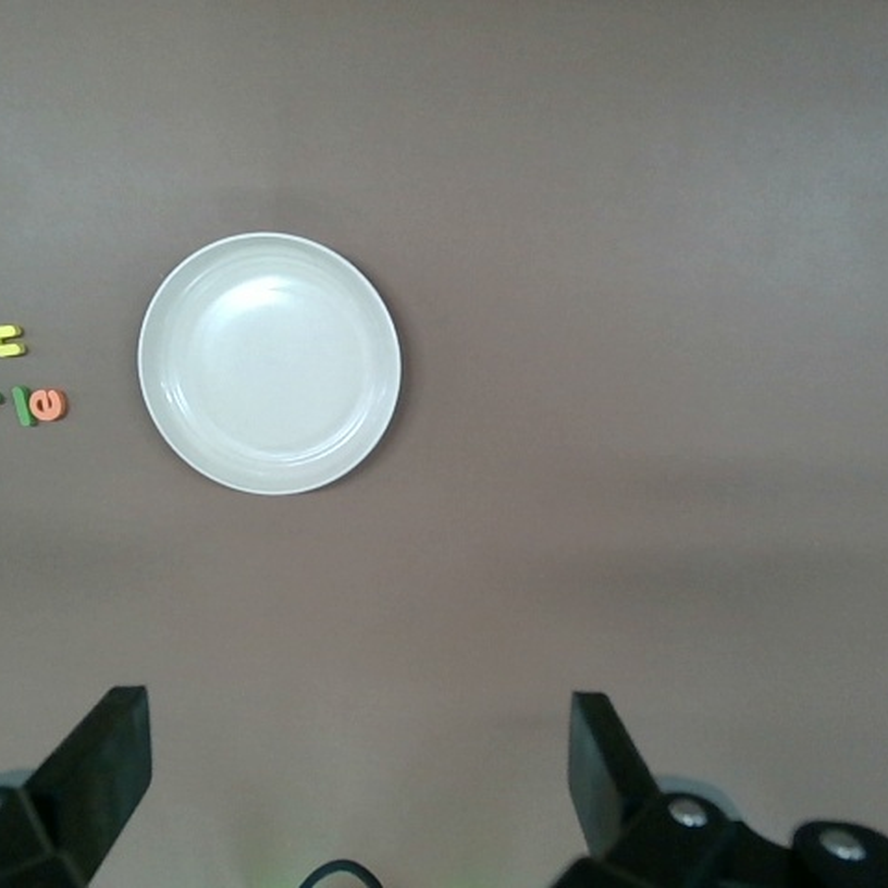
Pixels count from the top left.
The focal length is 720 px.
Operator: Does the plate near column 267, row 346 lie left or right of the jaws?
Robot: left
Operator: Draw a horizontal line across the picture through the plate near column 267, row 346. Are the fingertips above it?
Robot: no
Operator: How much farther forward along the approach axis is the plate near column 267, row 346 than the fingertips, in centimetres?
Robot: 41.0
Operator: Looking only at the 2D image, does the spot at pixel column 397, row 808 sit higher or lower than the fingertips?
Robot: lower
